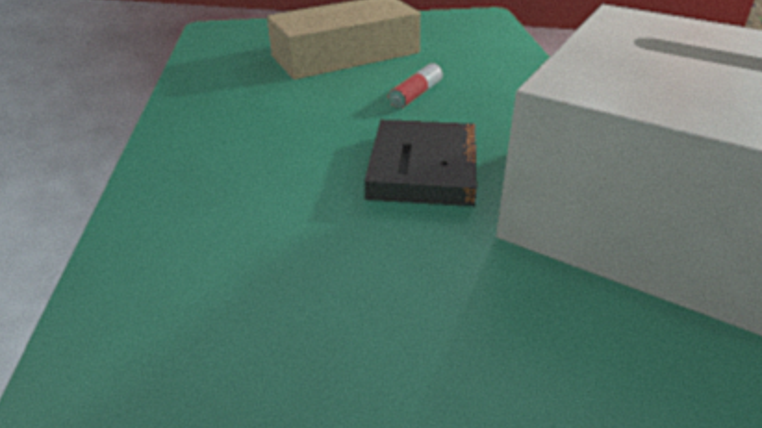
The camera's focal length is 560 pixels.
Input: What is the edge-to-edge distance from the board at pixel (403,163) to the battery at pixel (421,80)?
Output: 3.5cm
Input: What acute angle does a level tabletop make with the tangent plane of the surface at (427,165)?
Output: 0°
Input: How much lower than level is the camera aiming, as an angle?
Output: 38°
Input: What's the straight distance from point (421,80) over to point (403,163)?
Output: 9.8cm
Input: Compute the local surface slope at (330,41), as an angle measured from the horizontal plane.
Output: 90°
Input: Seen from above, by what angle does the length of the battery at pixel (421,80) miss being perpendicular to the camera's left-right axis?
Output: 35°
